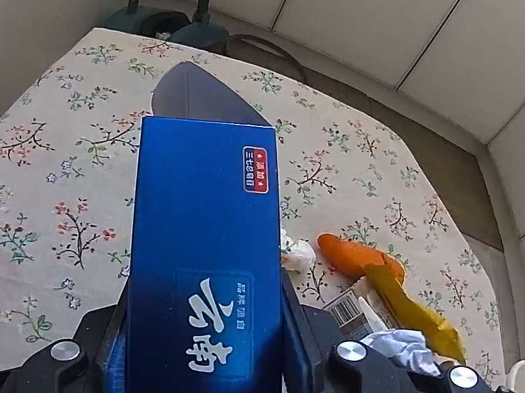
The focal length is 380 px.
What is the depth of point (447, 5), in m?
0.760
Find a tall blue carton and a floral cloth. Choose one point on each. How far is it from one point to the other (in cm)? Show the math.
Tall blue carton: at (205, 333), depth ≈ 8.9 cm
Floral cloth: at (23, 243), depth ≈ 26.3 cm
Gap across the image ≈ 14.0 cm
Depth gap = 26.3 - 8.9 = 17.4 cm
Straight-line distance = sqrt(gap across the image^2 + depth gap^2) = sqrt(14.0^2 + 17.4^2) = 22.3 cm
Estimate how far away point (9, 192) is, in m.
0.285
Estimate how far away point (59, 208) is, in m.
0.292
